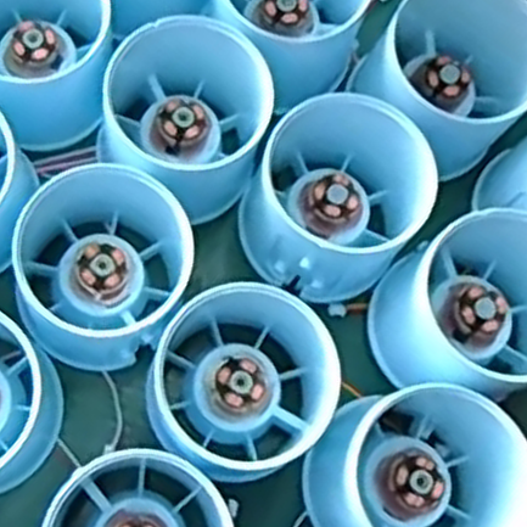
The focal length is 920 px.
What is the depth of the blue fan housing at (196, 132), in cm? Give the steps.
Opposite edges: (192, 15), (192, 224)
True span ≈ 6.8 cm
Apparent span = 224 - 15 = 209 px
Distance = focal length * true span / apparent span = 920 * 6.8 / 209 = 29.9 cm
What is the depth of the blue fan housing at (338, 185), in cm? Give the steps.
Opposite edges: (385, 102), (293, 292)
True span ≈ 6.8 cm
Apparent span = sqrt((385 - 293)^2 + (292 - 102)^2) = 211 px
Distance = focal length * true span / apparent span = 920 * 6.8 / 211 = 29.6 cm
